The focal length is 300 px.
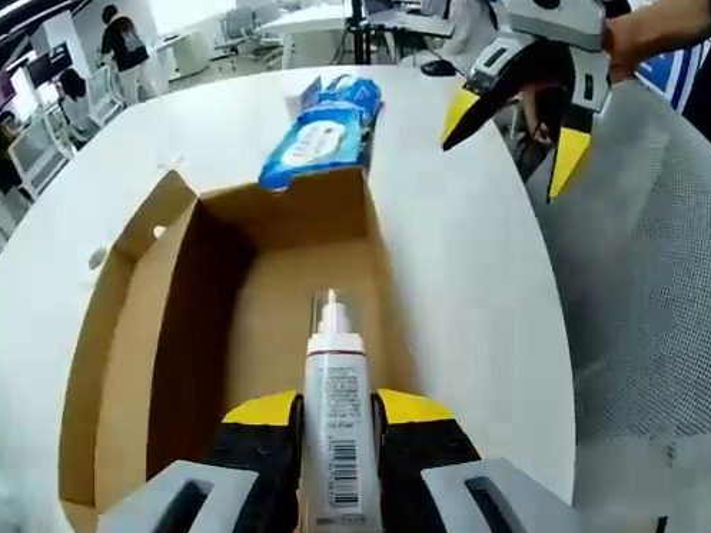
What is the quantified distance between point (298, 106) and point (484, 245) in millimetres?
358

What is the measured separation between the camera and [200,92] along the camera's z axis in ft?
2.29

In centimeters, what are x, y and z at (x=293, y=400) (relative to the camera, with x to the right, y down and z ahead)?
(-2.2, 4.9, 10.0)

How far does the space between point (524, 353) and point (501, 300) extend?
0.06 metres

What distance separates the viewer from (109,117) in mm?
1950

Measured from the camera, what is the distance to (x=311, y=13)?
1.88 m

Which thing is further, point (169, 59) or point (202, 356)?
point (169, 59)

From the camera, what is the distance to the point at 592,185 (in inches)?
10.45

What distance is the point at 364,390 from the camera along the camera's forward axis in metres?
0.11

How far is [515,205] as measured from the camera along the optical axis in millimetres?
342

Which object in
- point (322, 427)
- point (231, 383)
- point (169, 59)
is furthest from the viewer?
point (169, 59)

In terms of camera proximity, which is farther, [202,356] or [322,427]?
[202,356]

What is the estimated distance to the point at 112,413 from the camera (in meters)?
0.17

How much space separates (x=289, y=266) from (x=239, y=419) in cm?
22.4

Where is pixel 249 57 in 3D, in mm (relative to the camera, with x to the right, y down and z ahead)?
(-1462, -2955, 3322)

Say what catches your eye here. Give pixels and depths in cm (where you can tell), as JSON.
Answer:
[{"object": "grey mesh chair", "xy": [673, 292]}, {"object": "open cardboard shoe box", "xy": [301, 277], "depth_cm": 29.0}, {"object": "white table", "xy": [472, 250], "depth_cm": 30.3}, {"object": "white bottle", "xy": [336, 420], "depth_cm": 10.0}]

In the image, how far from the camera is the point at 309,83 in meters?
0.47

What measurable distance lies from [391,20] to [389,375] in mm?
941
